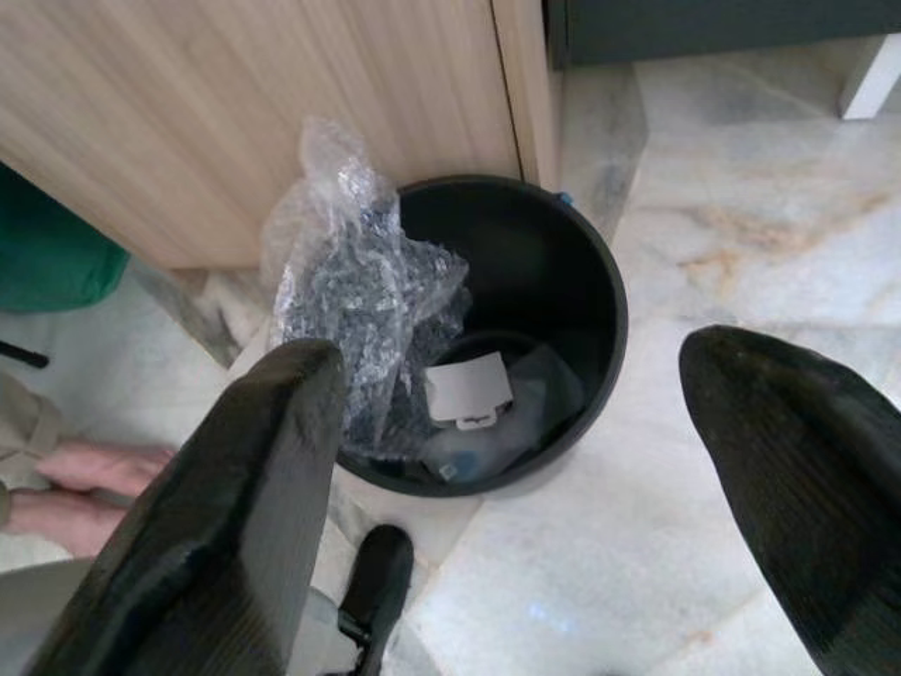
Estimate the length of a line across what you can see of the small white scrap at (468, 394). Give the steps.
Physical size: about 7.6 cm
Opposite edges: (462, 362), (476, 428)
Size in pixels = sqrt((476 - 462)^2 + (428 - 362)^2) = 67 px
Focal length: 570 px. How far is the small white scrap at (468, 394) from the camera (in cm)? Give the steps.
Distance from the camera = focal length * physical size / size in pixels = 570 * 7.6 / 67 = 64.7 cm
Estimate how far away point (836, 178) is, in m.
0.71
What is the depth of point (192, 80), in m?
0.50
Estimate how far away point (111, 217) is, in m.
0.77
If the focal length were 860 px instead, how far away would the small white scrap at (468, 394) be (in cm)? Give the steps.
Distance from the camera = focal length * physical size / size in pixels = 860 * 7.6 / 67 = 97.6 cm
